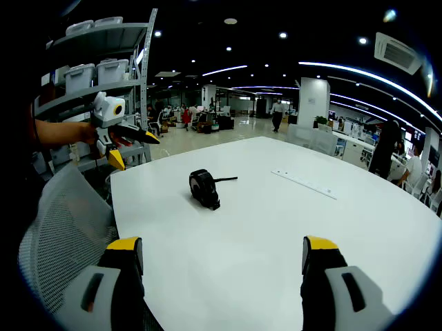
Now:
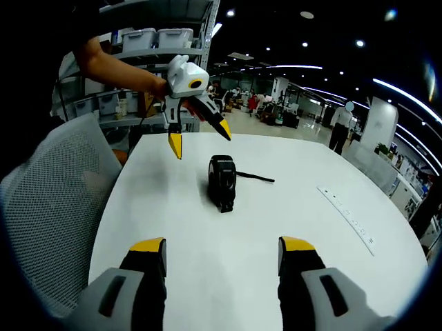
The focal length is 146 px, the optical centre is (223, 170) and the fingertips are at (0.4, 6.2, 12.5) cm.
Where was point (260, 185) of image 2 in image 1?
[228, 184]
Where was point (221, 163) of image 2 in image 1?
[201, 176]
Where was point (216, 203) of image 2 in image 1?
[206, 205]
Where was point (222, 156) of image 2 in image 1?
[199, 171]
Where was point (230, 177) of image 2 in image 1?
[211, 183]
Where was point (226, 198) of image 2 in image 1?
[212, 199]
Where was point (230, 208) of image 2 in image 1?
[218, 204]
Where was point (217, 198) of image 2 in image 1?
[206, 202]
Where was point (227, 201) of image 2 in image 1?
[214, 201]
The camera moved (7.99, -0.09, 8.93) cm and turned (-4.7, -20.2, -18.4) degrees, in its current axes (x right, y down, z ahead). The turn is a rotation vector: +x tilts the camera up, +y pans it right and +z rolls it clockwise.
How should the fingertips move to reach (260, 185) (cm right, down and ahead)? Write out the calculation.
Same point in image 1: (228, 184)
Lens distortion: small
Without the rotation = (228, 184) rotated by (4.7, 20.2, 18.4) degrees = (278, 182)
Disparity in x = 278 - 260 = 18 px
Pixels from centre = 278 - 223 = 55 px
Depth = (focal length × move right - pixels from centre × move ahead) / disparity = (146 × 7.99 - 55 × 8.93) / 18 = (1166.54 - 491.15) / 18 = 675.39 / 18 = 37.5 cm
Right of the camera ≈ 9.6 cm
Down from the camera ≈ 4.1 cm
Offset = (right, down, depth) - fingertips = (9.6, 4.1, 37.5) - (0.4, 6.2, 12.5) = (9.2, -2.1, 25.0) cm
Between the fingers? no
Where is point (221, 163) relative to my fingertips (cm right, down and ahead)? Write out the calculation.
Same point in image 1: (201, 176)
Lens distortion: small
Without the rotation = (201, 176) rotated by (4.7, 20.2, 18.4) degrees = (253, 165)
Disparity in x = 253 - 221 = 32 px
Pixels from centre = 253 - 223 = 30 px
Depth = (focal length × move right - pixels from centre × move ahead) / disparity = (146 × 7.99 - 30 × 8.93) / 32 = (1166.54 - 267.9) / 32 = 898.64 / 32 = 28.1 cm
Right of the camera ≈ -0.5 cm
Down from the camera ≈ -1.2 cm
Offset = (right, down, depth) - fingertips = (-0.5, -1.2, 28.1) - (0.4, 6.2, 12.5) = (-0.9, -7.4, 15.6) cm
Between the fingers? no
